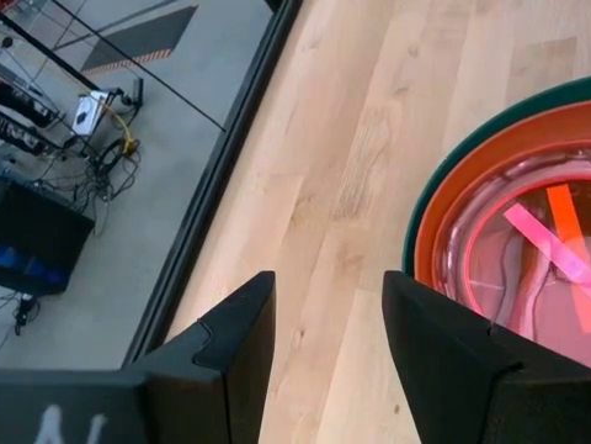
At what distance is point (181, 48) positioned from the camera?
3196 millimetres

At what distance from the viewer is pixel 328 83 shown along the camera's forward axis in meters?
0.492

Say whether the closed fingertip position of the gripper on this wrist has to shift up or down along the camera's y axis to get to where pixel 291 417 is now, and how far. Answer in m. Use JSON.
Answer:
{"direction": "down", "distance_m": 0.141}

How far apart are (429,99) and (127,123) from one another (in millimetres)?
3096

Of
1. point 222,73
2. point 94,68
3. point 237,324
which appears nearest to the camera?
point 237,324

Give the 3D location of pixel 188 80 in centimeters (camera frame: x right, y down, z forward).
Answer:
(-76.8, -101.5, 287.0)

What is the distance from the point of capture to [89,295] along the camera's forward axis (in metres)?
2.330

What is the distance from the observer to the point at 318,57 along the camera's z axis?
1.724 ft

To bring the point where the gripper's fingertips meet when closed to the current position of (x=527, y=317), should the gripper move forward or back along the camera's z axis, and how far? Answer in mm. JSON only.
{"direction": "forward", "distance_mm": 125}

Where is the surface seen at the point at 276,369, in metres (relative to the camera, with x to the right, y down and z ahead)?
(-0.017, 0.131, 0.354)

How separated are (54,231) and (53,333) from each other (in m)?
0.616

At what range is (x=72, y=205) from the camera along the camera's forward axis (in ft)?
8.694

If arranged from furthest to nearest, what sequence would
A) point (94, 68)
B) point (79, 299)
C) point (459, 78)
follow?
point (94, 68), point (79, 299), point (459, 78)

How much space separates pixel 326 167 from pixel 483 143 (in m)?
0.179

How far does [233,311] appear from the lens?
0.259 feet

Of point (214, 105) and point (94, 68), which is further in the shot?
point (94, 68)

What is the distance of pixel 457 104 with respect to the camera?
377 millimetres

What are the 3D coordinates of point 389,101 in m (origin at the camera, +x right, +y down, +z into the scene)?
(0.100, -0.127, 0.425)

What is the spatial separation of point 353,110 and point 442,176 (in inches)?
7.30

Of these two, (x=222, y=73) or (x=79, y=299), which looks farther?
(x=222, y=73)

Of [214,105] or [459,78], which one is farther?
[214,105]

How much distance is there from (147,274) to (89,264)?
0.597m

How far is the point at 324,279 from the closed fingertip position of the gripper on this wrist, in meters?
0.262

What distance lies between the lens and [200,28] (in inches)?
125.22

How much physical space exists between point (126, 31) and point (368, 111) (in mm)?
4424

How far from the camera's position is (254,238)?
17.31 inches

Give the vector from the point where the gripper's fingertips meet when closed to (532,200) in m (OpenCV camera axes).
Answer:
(0.146, -0.034, 0.152)
